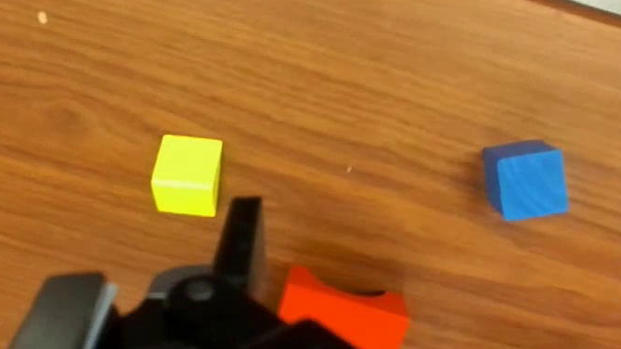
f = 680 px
1. Estimate the distance between the camera and the spot at pixel (434, 157).
(A) 0.336m
(B) 1.398m
(C) 0.165m
(D) 0.686m
(A)
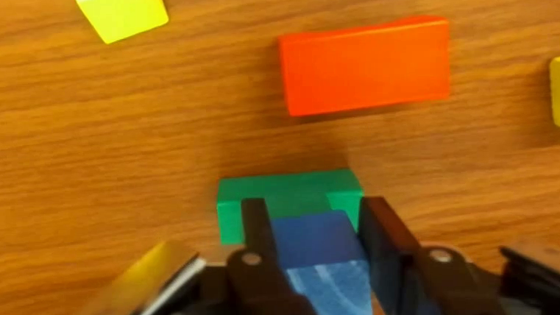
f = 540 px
2. Estimate the distance between the camera and the spot at pixel (90, 224).
(A) 0.176m
(B) 0.088m
(C) 0.124m
(D) 0.249m
(D)
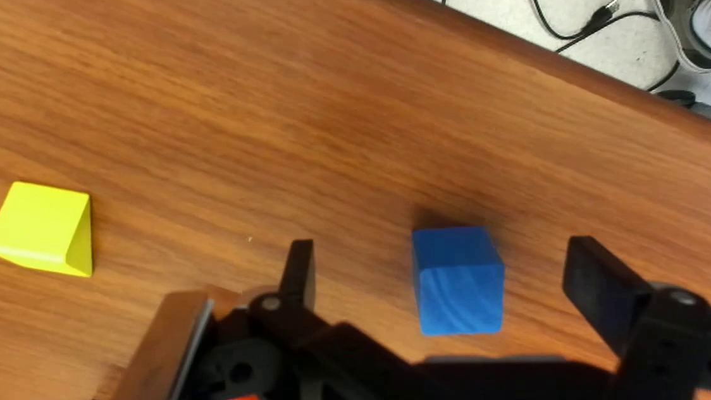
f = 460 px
3. Estimate the distance between the camera and the spot at pixel (114, 35).
(A) 0.163m
(B) 0.249m
(A)
